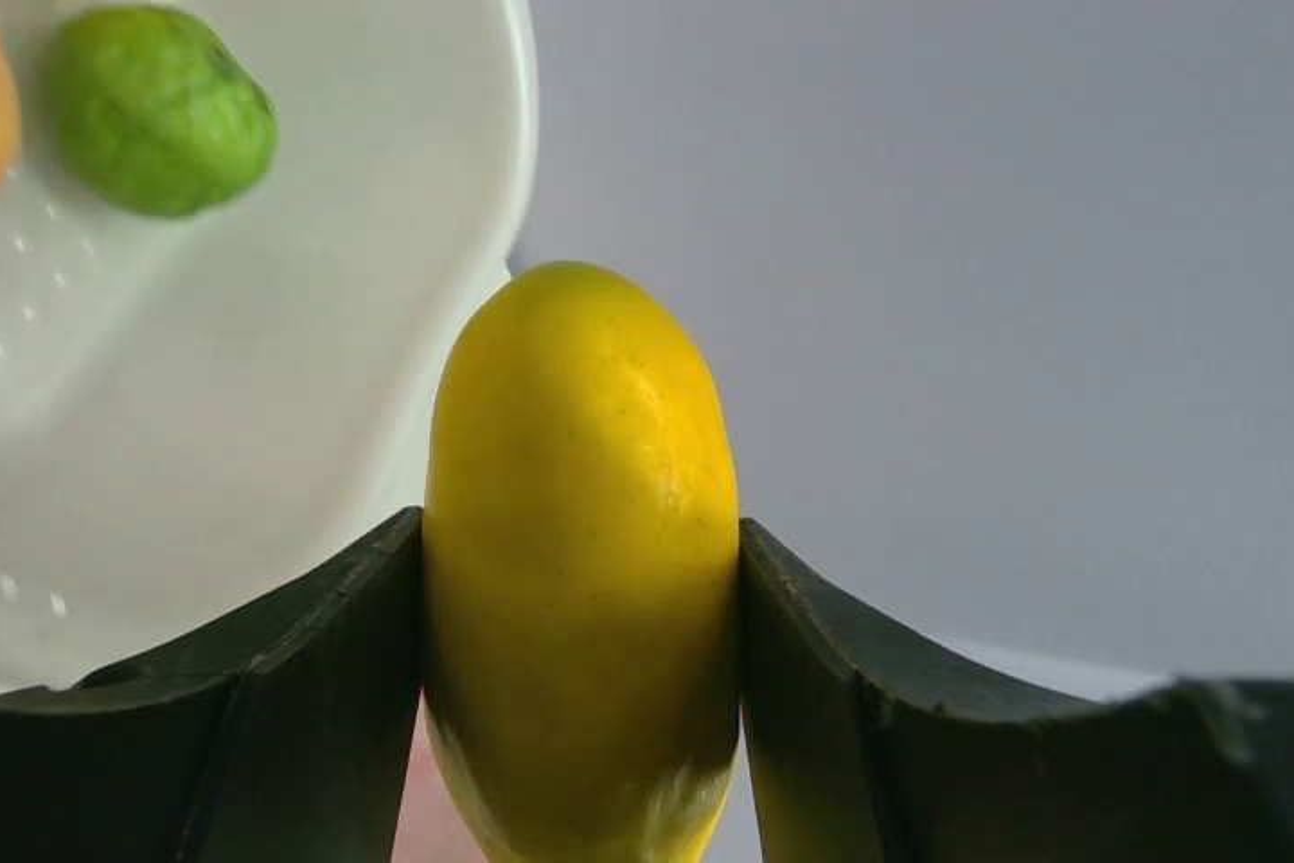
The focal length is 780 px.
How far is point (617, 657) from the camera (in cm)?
10.5
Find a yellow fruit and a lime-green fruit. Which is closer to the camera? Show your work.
Yellow fruit: pixel (581, 560), depth ≈ 10.5 cm
Lime-green fruit: pixel (159, 108), depth ≈ 26.2 cm
Compare the depths: 10.5 < 26.2
Closer to the camera: yellow fruit
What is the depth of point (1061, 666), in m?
0.952
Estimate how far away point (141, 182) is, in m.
0.276
